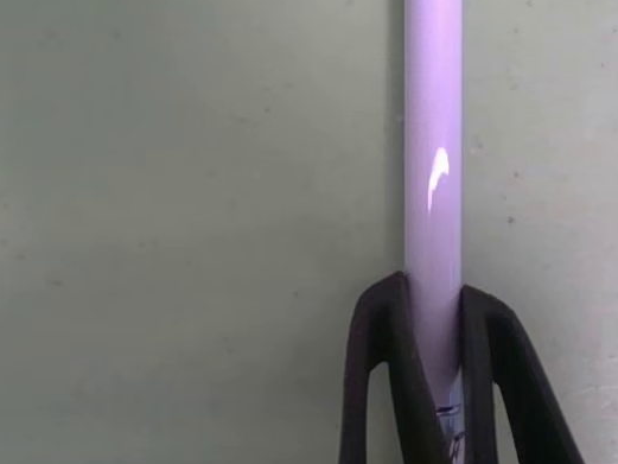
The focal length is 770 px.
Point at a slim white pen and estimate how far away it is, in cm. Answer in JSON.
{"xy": [434, 77], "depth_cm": 13.3}
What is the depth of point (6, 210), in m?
0.135
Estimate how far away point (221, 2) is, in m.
0.133
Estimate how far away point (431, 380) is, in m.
0.135
